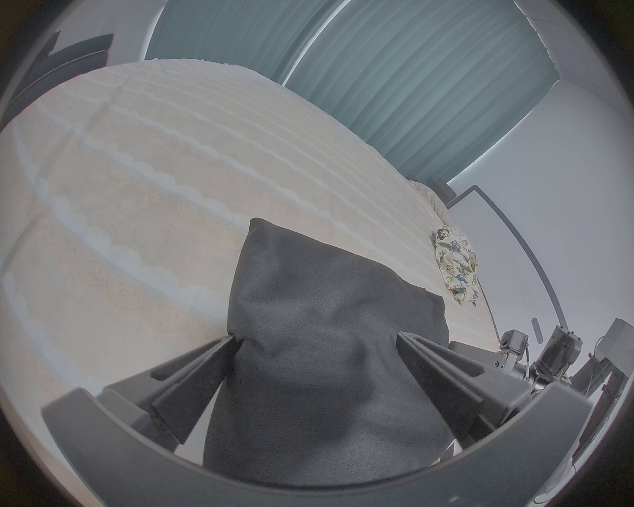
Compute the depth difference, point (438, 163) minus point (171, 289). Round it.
~129 centimetres
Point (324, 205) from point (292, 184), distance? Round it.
~5 centimetres
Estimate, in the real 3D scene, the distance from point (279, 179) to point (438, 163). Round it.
~190 centimetres
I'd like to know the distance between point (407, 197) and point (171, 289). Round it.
~85 centimetres
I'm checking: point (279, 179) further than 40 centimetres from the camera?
nope
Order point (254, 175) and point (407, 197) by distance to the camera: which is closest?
point (254, 175)
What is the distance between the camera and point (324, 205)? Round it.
~24 centimetres
